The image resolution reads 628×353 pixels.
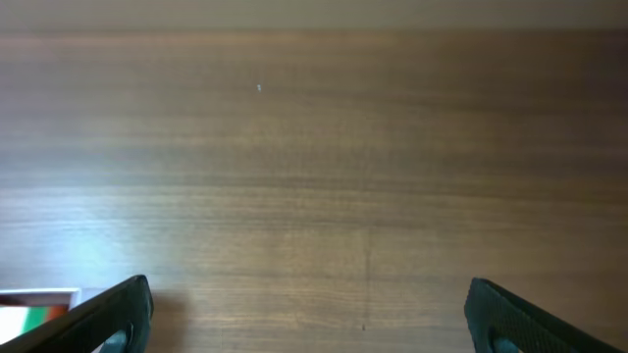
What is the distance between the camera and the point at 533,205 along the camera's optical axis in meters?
0.377

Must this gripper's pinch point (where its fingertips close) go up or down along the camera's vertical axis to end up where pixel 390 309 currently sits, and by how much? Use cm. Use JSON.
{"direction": "down", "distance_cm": 10.6}

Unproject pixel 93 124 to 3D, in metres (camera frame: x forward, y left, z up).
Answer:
(0.407, 0.280, 0.066)

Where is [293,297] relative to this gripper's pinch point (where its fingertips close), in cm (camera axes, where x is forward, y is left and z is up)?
(24.1, 1.8, -9.5)

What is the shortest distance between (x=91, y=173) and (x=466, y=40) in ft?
1.767

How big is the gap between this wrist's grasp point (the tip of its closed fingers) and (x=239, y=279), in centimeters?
27.0

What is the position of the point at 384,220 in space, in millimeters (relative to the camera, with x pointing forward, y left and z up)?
(367, -84, -52)

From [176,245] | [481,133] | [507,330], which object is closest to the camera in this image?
[507,330]

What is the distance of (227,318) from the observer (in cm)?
32.8

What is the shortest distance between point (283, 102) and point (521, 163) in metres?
0.313

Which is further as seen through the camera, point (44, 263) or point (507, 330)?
point (44, 263)

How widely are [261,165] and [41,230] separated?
0.847 ft

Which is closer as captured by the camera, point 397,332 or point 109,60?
point 397,332

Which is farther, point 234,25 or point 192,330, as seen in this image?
point 234,25

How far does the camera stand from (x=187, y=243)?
35.4cm

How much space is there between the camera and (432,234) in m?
0.362

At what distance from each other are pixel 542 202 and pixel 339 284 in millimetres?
264

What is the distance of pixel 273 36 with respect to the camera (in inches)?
18.15

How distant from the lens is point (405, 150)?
0.400 metres

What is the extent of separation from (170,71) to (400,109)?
1.047 ft

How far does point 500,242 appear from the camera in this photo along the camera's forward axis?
36.0cm

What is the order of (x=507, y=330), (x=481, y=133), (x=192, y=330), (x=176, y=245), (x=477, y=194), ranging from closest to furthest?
(x=507, y=330), (x=192, y=330), (x=176, y=245), (x=477, y=194), (x=481, y=133)

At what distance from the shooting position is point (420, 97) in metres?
0.428

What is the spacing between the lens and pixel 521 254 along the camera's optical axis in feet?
1.166

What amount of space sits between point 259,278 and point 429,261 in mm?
187

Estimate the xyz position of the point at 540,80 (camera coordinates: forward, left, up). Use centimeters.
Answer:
(44.1, -32.1, 13.2)

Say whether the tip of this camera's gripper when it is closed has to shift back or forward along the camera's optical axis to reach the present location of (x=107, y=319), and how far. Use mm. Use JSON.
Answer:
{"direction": "back", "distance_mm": 20}
